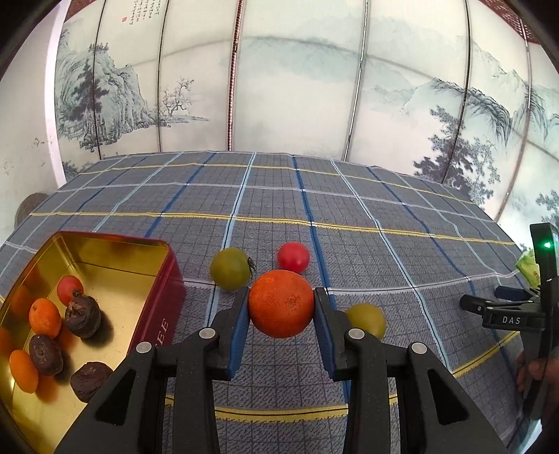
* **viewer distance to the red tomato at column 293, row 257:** 20 centimeters.
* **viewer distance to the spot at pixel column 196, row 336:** 7 centimeters.
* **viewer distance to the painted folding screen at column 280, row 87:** 68 centimeters.
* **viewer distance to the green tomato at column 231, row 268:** 17 centimeters.
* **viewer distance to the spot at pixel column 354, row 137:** 80 centimeters.
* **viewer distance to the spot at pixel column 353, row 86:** 67 centimeters.
